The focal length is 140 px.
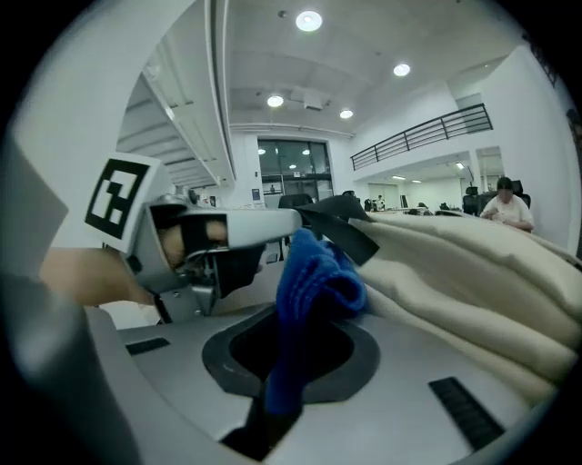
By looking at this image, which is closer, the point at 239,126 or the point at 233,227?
the point at 233,227

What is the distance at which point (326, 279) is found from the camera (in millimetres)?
83

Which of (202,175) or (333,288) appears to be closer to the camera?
(333,288)

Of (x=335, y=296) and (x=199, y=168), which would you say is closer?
(x=335, y=296)

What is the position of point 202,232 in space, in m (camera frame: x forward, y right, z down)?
(0.095, -0.072, 0.000)

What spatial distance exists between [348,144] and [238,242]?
26.253 ft

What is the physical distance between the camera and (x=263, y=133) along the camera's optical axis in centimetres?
490.1

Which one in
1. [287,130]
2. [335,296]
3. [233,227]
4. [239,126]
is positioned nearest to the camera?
[335,296]

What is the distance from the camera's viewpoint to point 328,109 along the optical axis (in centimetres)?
447.7

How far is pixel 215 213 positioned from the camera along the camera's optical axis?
9.7cm

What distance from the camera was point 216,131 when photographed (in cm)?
162.1

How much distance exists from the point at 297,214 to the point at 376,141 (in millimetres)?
7001

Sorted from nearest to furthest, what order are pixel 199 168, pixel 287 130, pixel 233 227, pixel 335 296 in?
pixel 335 296 < pixel 233 227 < pixel 199 168 < pixel 287 130

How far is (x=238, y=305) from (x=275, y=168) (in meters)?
6.022

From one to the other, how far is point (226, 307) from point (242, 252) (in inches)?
8.50

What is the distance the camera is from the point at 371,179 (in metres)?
5.905

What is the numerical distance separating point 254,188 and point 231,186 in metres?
0.879

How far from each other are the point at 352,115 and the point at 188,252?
24.439 ft

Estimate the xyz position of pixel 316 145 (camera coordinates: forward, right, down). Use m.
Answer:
(5.916, 1.020, -4.237)

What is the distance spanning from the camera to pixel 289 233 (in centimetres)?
13.2

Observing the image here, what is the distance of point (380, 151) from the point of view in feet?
15.362

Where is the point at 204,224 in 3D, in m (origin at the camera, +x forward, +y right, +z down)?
(0.094, -0.070, -0.007)

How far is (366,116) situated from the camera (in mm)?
4549
